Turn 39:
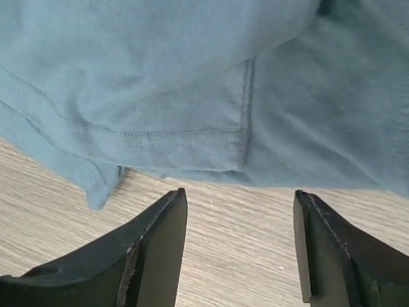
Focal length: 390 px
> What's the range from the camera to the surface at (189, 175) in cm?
That's 22.7 centimeters.
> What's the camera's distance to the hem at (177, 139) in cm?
That's 22.0 centimeters.
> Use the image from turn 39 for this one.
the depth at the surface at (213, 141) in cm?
21.2 centimeters or so.
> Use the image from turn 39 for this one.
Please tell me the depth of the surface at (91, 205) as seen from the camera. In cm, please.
Estimated at 25.2 centimeters.
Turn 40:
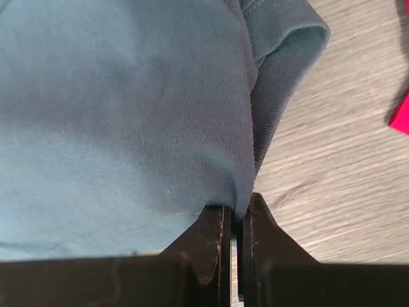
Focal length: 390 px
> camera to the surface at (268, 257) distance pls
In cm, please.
Somewhere near 8.2 centimeters.
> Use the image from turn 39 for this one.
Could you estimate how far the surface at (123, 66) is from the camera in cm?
Estimated at 19.9 centimeters.
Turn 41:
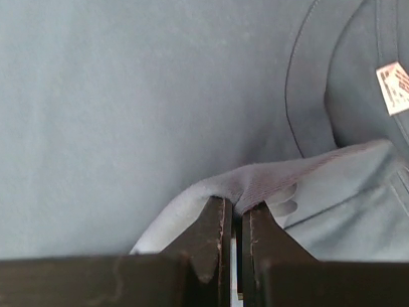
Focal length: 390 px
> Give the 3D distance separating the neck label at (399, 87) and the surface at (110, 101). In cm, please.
I get 20.9 centimeters.
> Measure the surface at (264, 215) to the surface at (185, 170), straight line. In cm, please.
Best guess: 18.6 centimeters.
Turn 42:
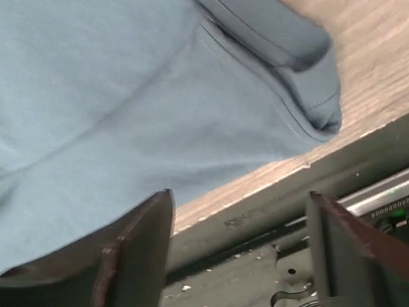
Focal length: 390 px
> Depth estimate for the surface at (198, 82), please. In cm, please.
Estimated at 24.3 centimeters.
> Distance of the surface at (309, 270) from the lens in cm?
It's roughly 29.6 centimeters from the lens.
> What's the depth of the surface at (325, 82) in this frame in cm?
Its depth is about 21.7 centimeters.
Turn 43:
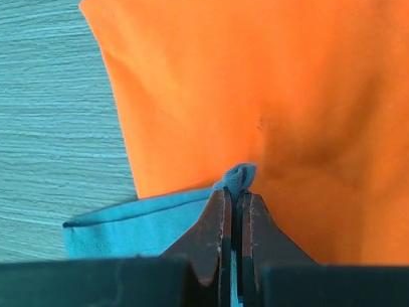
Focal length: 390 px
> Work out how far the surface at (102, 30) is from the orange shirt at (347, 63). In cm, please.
I get 13.3 centimeters.
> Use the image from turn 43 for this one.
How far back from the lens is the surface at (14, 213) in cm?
The depth is 29.6 centimeters.
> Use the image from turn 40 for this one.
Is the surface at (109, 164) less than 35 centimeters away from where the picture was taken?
yep
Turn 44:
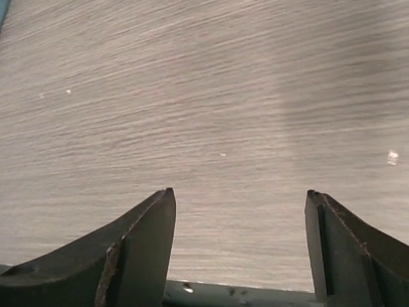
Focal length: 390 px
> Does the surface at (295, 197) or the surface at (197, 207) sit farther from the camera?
The surface at (197, 207) is further away.
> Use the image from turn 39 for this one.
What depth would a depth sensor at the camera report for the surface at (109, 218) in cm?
Approximately 27.0 centimeters.
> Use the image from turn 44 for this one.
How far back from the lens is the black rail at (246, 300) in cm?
Roughly 31.0 centimeters.
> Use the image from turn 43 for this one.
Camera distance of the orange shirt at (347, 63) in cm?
Roughly 16.9 centimeters.
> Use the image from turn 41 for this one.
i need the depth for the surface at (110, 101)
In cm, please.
The camera is 31.4 centimeters from the surface at (110, 101).
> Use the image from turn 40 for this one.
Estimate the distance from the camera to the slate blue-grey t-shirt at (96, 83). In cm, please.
About 16.4 centimeters.
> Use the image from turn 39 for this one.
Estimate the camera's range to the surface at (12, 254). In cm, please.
The camera is 32.3 centimeters from the surface at (12, 254).
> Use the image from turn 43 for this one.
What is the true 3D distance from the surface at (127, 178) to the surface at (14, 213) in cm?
roughly 10.3 centimeters
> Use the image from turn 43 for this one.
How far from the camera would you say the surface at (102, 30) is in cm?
Approximately 22.2 centimeters.
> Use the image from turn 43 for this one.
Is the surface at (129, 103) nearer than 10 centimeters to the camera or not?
nope
